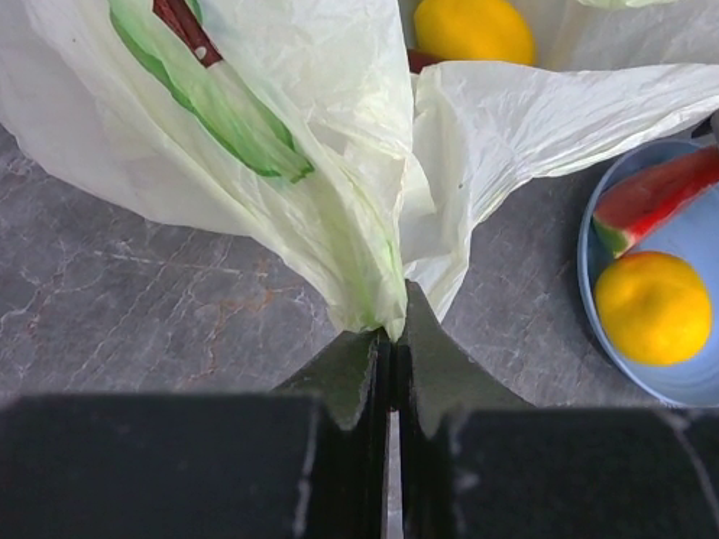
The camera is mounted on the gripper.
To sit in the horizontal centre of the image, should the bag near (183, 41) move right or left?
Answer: Right.
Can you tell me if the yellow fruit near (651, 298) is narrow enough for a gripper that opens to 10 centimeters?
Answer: Yes.
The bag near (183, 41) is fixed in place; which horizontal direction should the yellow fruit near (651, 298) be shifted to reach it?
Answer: Left.
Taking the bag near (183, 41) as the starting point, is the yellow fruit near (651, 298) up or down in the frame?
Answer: Down.
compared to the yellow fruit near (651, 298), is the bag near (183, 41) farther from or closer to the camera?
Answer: Closer.
